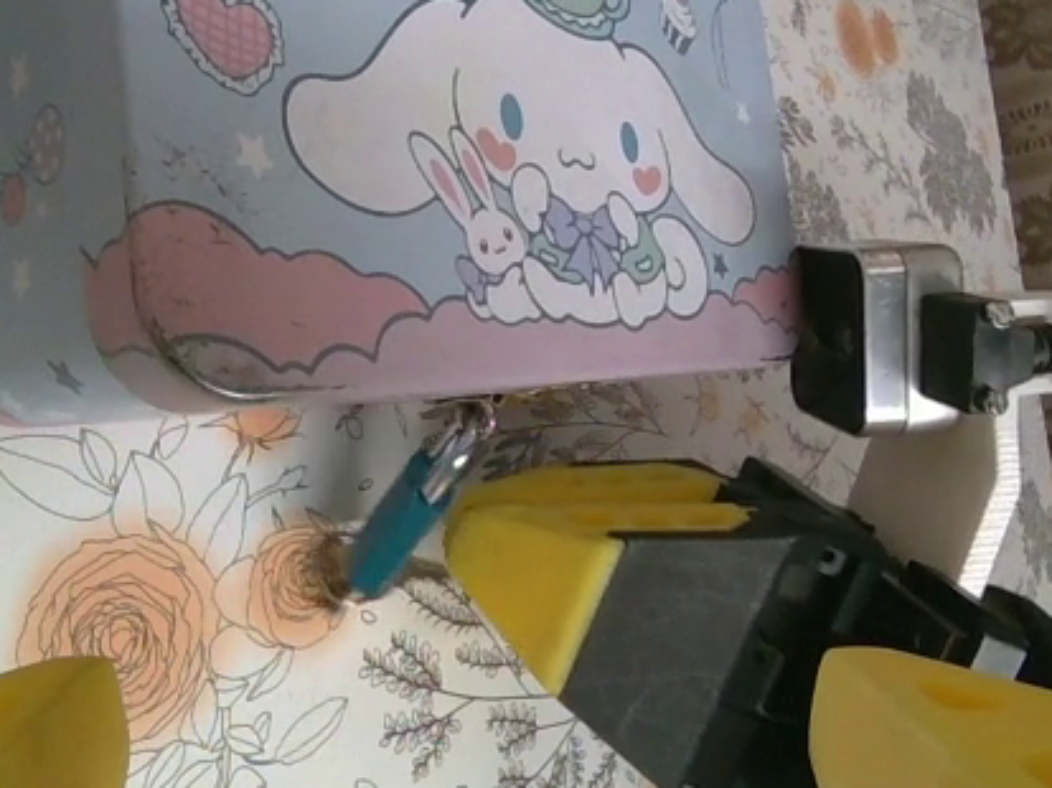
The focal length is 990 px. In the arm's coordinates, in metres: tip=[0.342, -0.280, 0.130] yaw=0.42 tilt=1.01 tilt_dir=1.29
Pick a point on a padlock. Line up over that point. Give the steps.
Padlock: at (402, 517)
Spot straight below the gripper: (7, 652)
Gap right in the image ≈ 0.069 m
Gap up in the image ≈ 0.025 m
Image right, in the arm's axes = (cos(yaw), sin(yaw)) = (cos(0.42), sin(0.42)) = (0.913, 0.408)
Image up, in the arm's axes = (-sin(yaw), cos(yaw)) = (-0.408, 0.913)
Move = gap right × image right + gap up × image up = 0.069 × (0.913, 0.408) + 0.025 × (-0.408, 0.913) = (0.053, 0.051) m
Goal = tip + move = (0.342, -0.280) + (0.053, 0.051) = (0.395, -0.229) m
Length of the move = √(0.053² + 0.051²) = 0.074 m
Lined up already (within 0.02 m)? 0.074 ≥ 0.02, so no
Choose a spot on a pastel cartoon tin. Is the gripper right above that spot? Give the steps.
Pastel cartoon tin: at (367, 105)
Spot straight below the gripper: (7, 652)
Gap right in the image ≈ 0.018 m
Gap up in the image ≈ 0.083 m
Image right, in the arm's axes = (cos(yaw), sin(yaw)) = (cos(0.42), sin(0.42)) = (0.913, 0.408)
Image up, in the arm's axes = (-sin(yaw), cos(yaw)) = (-0.408, 0.913)
Move = gap right × image right + gap up × image up = 0.018 × (0.913, 0.408) + 0.083 × (-0.408, 0.913) = (-0.017, 0.083) m
Goal = tip + move = (0.342, -0.280) + (-0.017, 0.083) = (0.325, -0.197) m
Length of the move = √((-0.017)² + 0.083²) = 0.085 m
Lined up (within 0.02 m)? 0.085 ≥ 0.02, so no
